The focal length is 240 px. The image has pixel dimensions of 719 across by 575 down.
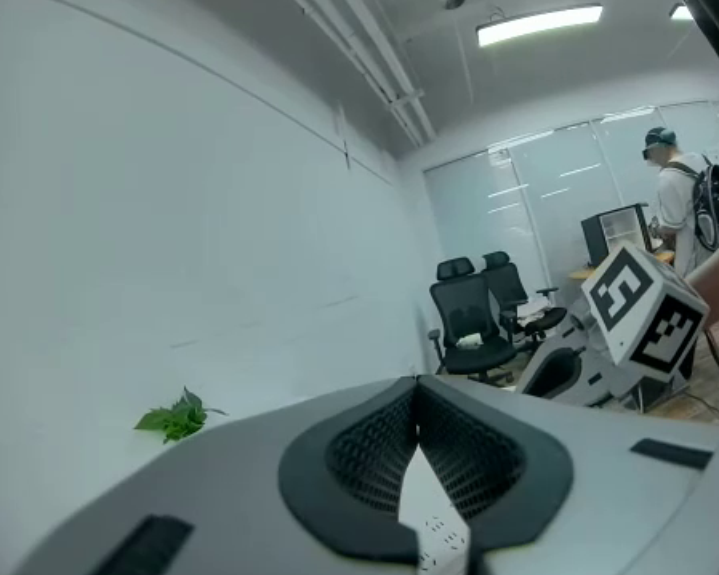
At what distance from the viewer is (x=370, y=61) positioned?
1.35 m

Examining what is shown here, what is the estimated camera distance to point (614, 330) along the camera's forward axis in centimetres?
10.7

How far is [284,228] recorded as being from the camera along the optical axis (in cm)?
110.4

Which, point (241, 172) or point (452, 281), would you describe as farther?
point (452, 281)

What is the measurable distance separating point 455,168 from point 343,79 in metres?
1.57

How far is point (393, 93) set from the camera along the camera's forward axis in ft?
5.62

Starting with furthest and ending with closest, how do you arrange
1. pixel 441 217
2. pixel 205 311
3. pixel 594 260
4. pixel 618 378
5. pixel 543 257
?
pixel 441 217 > pixel 543 257 > pixel 594 260 > pixel 205 311 > pixel 618 378

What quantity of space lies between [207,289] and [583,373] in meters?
0.93

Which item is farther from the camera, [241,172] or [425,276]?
[425,276]

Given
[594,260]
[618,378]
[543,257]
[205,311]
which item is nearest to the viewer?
[618,378]

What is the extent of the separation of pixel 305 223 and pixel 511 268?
7.042 feet

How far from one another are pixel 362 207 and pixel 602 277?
1768mm

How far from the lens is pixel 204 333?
2.409ft

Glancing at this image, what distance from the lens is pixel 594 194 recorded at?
5.583 ft

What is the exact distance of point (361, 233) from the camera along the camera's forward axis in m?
1.68

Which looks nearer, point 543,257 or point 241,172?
point 241,172

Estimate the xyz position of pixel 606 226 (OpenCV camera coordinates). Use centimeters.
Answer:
(201.6, -47.1, 132.3)

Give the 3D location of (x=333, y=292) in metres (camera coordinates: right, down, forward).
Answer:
(-0.138, 0.026, 1.315)

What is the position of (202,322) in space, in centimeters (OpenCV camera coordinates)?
(-50.1, 11.7, 73.7)

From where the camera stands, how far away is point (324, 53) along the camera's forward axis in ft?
5.50

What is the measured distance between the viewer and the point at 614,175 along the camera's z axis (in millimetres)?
1539

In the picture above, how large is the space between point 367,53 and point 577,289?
296.5 centimetres

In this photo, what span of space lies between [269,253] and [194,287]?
35.2cm
